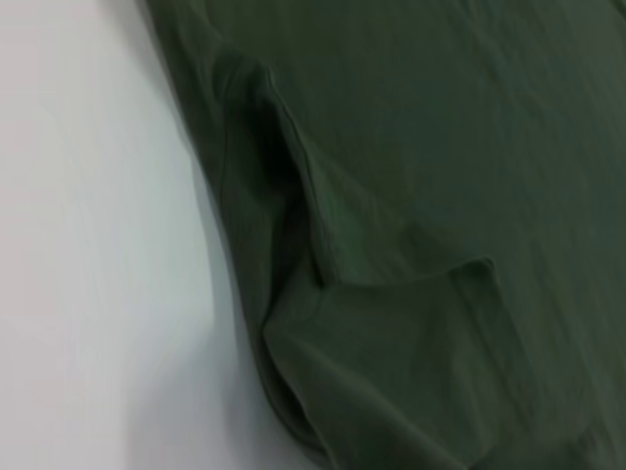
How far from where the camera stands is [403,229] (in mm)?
279

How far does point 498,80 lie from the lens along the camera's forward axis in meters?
0.389

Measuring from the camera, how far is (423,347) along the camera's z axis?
0.856ft

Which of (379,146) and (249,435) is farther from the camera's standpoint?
(379,146)

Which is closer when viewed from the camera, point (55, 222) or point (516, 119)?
point (55, 222)

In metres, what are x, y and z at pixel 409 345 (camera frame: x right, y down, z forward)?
(0.040, 0.046, 0.256)

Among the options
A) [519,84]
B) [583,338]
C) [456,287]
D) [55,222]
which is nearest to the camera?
[55,222]

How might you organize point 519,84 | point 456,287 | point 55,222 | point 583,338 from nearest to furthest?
1. point 55,222
2. point 456,287
3. point 583,338
4. point 519,84

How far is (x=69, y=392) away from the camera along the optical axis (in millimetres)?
182

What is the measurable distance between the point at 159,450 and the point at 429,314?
13.1 cm

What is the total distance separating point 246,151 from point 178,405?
9.6cm

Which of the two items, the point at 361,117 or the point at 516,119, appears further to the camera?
the point at 516,119

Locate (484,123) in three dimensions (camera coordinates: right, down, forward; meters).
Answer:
(0.100, -0.065, 0.361)

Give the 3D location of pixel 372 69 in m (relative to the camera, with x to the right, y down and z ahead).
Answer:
(0.030, -0.085, 0.319)

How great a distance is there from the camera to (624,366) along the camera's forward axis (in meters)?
0.355

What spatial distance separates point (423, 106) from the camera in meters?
0.332

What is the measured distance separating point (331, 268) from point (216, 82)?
3.46 inches

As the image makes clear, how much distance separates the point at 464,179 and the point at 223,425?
0.627ft

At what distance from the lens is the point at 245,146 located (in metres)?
0.235

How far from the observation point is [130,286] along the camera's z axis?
8.03 inches

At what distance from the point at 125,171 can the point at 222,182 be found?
0.035 m

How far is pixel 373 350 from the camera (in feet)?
0.793

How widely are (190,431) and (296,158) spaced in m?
0.101
